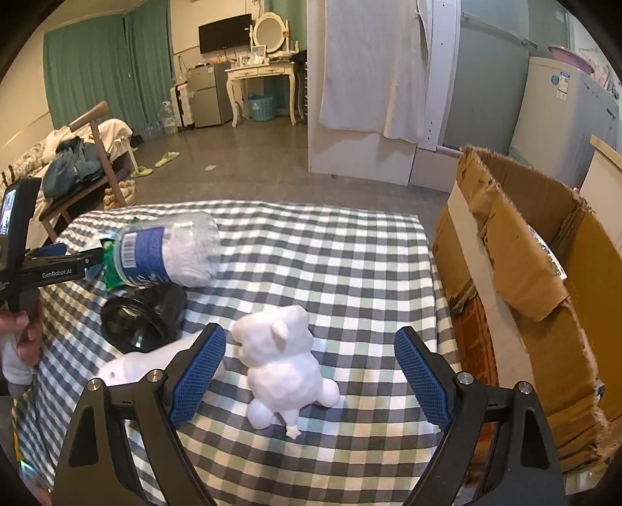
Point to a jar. x=167, y=253
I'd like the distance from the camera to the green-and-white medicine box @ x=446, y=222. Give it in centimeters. no green-and-white medicine box visible
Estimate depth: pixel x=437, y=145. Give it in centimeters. 112.7 centimetres
